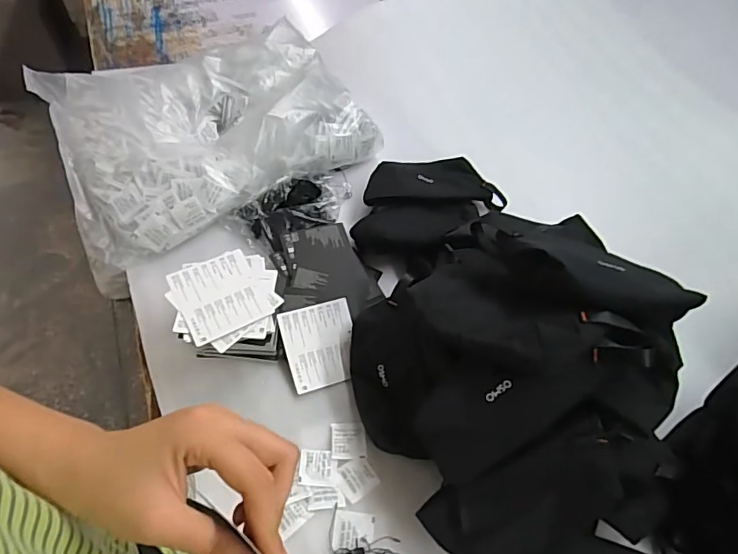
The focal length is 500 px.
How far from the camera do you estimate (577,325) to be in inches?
16.64

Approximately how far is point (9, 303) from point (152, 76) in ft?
3.403

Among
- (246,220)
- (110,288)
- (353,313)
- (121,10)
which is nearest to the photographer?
(353,313)

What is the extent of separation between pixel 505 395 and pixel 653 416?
0.128 metres

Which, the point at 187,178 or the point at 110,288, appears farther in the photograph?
the point at 110,288

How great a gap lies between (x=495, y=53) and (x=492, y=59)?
0.046ft

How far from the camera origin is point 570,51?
1.079 meters

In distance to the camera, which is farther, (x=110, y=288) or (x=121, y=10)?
(x=110, y=288)

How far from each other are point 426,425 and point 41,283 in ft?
4.782

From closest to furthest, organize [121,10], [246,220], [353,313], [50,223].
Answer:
1. [353,313]
2. [246,220]
3. [121,10]
4. [50,223]

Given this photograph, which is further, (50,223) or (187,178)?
(50,223)

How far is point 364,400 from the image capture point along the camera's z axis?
58.0 centimetres

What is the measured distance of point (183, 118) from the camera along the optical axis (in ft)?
2.478

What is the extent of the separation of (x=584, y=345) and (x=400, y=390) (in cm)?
21.5

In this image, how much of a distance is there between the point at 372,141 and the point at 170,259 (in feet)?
1.160

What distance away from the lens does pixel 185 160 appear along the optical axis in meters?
0.685

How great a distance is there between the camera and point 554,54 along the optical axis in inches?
42.48

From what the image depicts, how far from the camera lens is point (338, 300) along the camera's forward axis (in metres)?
0.633

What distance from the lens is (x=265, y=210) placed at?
704 millimetres

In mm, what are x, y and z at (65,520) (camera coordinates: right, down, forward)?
(-154, 124, 254)

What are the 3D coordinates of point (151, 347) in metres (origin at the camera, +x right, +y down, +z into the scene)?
(-0.273, 0.088, 0.626)

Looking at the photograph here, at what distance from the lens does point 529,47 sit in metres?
1.069

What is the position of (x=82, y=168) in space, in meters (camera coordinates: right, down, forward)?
(-0.406, -0.154, 0.706)
